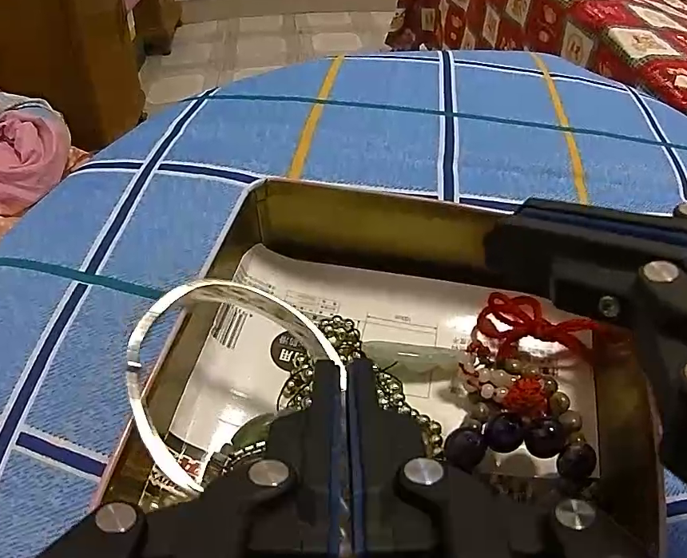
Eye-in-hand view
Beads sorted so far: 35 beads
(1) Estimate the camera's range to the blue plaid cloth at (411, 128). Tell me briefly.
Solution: Close to 27.2 cm.
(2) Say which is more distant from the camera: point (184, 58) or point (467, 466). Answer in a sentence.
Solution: Point (184, 58) is the more distant one.
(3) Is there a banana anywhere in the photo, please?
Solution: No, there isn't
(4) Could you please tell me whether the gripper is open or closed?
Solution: Closed, holding the bangle
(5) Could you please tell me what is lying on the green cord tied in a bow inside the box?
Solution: The cord tied in a bow is actually red, not green.
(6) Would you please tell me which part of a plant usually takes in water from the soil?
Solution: The roots
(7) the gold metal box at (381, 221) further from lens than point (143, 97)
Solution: no
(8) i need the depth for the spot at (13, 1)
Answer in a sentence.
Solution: The spot at (13, 1) sits about 72.5 cm away.
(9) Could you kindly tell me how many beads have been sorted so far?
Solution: So far, 35 beads have been sorted.
